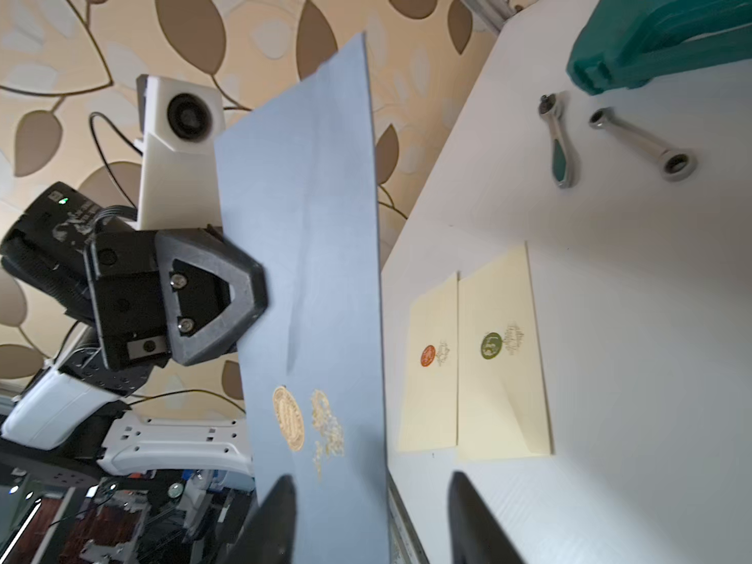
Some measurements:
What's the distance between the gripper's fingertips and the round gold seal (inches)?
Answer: 2.9 inches
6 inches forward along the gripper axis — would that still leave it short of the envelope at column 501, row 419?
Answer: yes
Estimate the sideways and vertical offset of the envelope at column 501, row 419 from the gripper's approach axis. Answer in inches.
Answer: right 5.0 inches; down 6.2 inches
